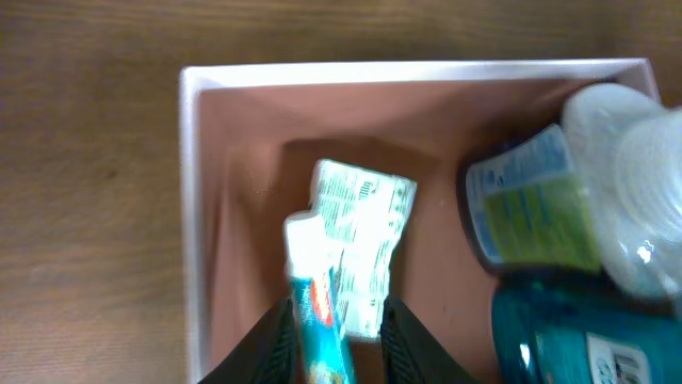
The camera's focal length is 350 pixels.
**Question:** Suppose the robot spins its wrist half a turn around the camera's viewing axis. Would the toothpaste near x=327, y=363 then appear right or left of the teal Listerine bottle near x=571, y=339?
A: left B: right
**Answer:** B

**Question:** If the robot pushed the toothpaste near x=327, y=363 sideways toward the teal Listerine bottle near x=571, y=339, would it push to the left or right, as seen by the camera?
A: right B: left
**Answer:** A

